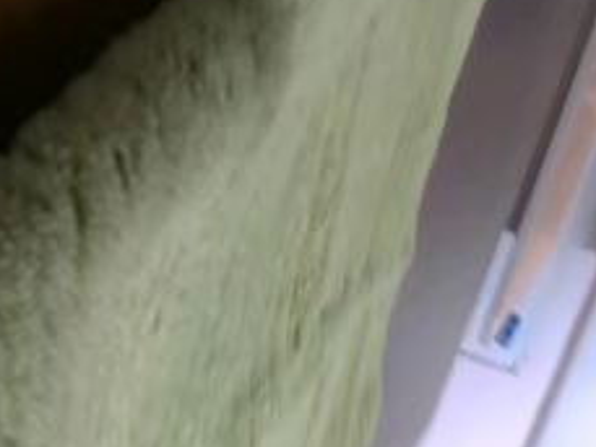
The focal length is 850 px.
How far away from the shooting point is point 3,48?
0.304ft

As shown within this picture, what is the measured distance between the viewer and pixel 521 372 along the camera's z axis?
10.912 ft

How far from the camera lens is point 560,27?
691mm

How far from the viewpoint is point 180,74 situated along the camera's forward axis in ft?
0.375

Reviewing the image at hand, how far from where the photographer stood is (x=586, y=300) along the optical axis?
129.61 inches

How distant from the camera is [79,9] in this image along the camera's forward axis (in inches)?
4.07

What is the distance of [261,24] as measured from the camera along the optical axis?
0.409 feet

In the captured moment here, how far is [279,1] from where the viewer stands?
0.418 feet
